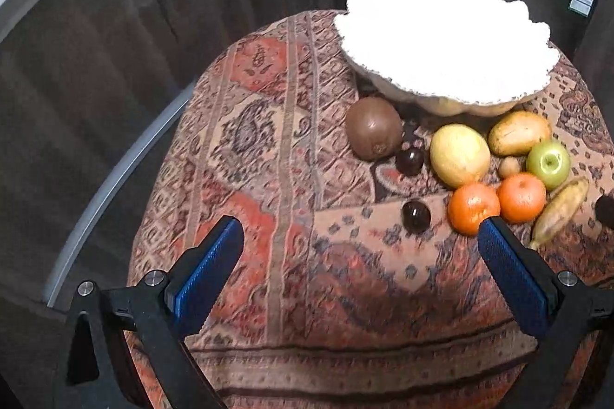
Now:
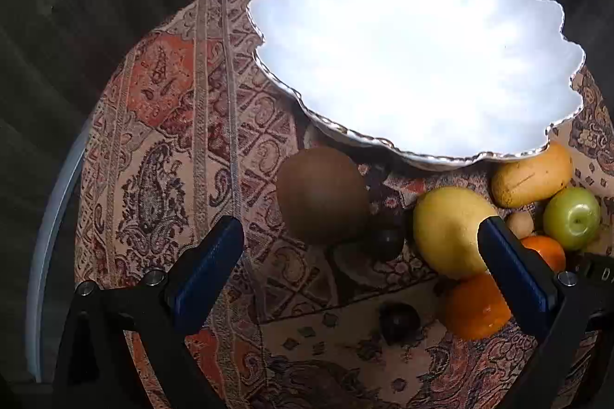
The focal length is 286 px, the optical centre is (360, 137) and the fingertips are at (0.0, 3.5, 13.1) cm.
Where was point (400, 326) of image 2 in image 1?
[417, 216]
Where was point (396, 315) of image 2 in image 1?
[414, 207]
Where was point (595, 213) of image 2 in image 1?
[564, 159]
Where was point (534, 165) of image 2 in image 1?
[516, 123]
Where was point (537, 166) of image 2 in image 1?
[519, 124]
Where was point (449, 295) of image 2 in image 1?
[452, 195]
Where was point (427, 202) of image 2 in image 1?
[440, 134]
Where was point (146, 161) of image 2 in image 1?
[246, 110]
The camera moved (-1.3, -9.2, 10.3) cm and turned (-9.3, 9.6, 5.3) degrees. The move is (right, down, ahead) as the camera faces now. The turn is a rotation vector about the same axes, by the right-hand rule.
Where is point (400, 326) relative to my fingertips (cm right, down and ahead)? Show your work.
In image 1: (417, 216)
Lens distortion: too large to triangulate
Depth ≈ 14.3 cm
Right of the camera ≈ 2.4 cm
Down from the camera ≈ 11.3 cm
Offset = (right, down, depth) − fingertips = (2.4, 11.3, 14.3) − (0.0, 3.5, 13.1) = (2.4, 7.8, 1.2) cm
Would closing now pinch that exact spot? no
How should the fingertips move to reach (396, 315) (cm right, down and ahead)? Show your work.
In image 1: (414, 207)
Lens distortion: too large to triangulate
Depth ≈ 14.7 cm
Right of the camera ≈ 2.2 cm
Down from the camera ≈ 10.7 cm
Offset = (right, down, depth) − fingertips = (2.2, 10.7, 14.7) − (0.0, 3.5, 13.1) = (2.2, 7.2, 1.6) cm
Would closing now pinch that exact spot? no
